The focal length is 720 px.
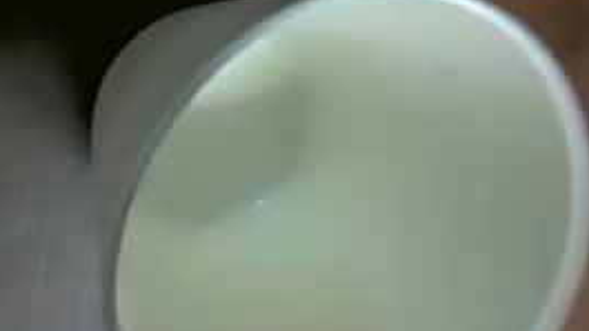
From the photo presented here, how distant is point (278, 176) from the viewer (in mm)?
179

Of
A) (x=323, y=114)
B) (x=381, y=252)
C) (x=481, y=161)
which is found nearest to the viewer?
(x=481, y=161)

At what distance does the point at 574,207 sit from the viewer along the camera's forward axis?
11.2 cm

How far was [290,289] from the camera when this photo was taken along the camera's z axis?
0.153 metres

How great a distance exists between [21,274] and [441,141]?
3.99 inches

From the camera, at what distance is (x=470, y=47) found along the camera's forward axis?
0.360ft

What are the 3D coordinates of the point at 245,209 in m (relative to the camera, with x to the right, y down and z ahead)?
(-0.012, 0.011, 0.178)

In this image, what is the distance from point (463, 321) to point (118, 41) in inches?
3.68

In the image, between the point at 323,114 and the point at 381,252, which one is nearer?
the point at 381,252

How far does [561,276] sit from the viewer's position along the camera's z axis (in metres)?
0.115

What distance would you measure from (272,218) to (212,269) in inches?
0.84

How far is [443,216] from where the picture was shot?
0.136 meters

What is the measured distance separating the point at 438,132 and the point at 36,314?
10.5cm

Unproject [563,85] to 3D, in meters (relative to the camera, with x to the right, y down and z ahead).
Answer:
(0.038, -0.011, 0.105)

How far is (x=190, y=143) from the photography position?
169 millimetres

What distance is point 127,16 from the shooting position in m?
0.159

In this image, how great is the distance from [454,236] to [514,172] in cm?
1.9

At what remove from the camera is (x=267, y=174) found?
0.178m

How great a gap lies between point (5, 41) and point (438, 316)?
0.104 meters

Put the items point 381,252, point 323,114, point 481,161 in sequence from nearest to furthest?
1. point 481,161
2. point 381,252
3. point 323,114

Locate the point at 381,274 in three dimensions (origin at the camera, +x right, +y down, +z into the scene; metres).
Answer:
(0.017, 0.022, 0.145)

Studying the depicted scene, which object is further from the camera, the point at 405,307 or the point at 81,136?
the point at 81,136
